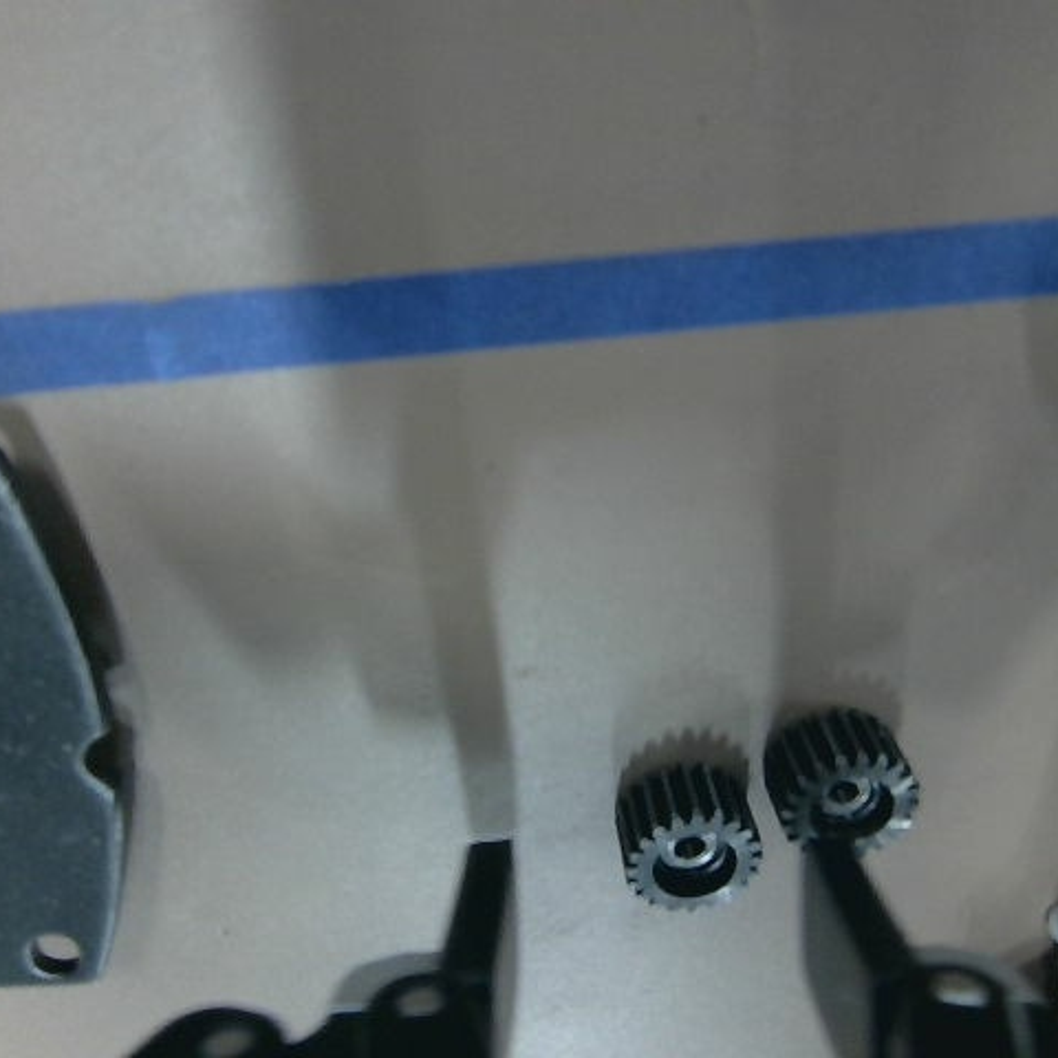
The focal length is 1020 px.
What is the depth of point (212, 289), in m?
0.12
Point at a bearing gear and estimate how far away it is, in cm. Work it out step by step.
Location: (688, 832)
Edge pixels: (673, 765), (703, 903)
Apparent size = √((703 − 673)² + (903 − 765)²) = 141 px
Physical size ≈ 2.2 cm
Depth = focal length × physical size / apparent size = 1020 × 2.2 / 141 = 15.9 cm
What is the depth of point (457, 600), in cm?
14.1
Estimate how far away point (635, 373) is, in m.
0.13
